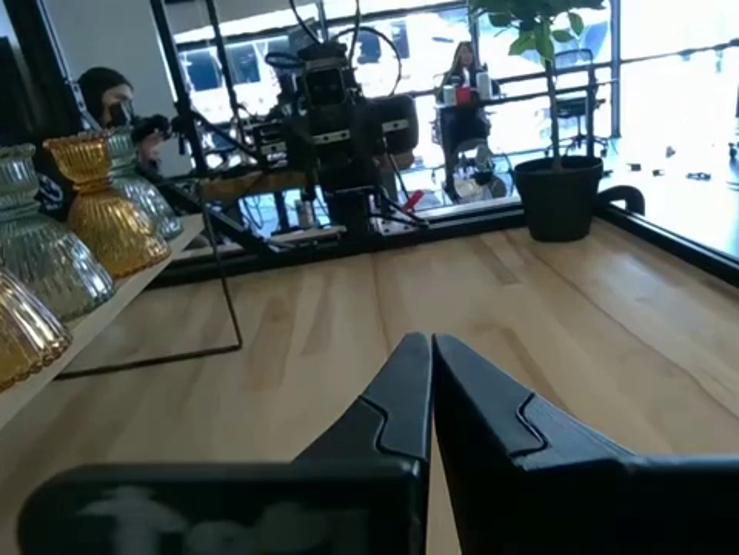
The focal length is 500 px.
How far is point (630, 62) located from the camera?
12.859 ft

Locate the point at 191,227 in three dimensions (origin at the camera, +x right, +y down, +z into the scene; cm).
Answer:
(-16.0, -4.5, 46.0)

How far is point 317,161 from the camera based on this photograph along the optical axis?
0.587 m

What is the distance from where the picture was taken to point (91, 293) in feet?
0.940

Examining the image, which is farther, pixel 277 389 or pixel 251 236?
pixel 251 236

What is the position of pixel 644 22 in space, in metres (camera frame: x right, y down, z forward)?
(2.161, -2.004, 3.817)

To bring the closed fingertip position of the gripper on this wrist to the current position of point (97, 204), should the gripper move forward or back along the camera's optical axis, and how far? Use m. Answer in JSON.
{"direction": "forward", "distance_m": 0.229}

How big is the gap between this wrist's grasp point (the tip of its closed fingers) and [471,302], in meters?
0.448

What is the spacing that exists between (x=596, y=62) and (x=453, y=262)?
13.660ft

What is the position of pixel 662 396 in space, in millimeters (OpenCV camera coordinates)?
(212, 86, 352)

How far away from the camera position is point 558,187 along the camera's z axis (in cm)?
63.4

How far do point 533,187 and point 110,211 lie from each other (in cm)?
50.6

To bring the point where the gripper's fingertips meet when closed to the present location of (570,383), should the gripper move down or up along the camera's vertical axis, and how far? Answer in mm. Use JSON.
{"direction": "down", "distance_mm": 64}

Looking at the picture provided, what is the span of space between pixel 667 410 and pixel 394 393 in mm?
339

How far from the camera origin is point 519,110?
374.8cm

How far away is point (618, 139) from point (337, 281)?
4254 mm

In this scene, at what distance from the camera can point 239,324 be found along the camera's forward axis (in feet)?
1.951

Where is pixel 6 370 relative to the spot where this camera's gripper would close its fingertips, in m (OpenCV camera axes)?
(-0.166, 0.021, 0.106)

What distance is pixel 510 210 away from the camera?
2.579 feet

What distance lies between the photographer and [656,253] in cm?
58.8

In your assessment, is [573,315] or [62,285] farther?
[573,315]

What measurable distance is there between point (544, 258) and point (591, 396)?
0.963 ft

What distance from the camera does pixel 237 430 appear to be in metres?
0.401

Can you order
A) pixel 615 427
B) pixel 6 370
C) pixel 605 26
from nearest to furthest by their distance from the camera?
pixel 6 370 < pixel 615 427 < pixel 605 26

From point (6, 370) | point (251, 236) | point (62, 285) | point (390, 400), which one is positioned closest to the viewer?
point (390, 400)

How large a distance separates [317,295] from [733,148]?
418.5 centimetres

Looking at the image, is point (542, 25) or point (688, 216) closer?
point (542, 25)
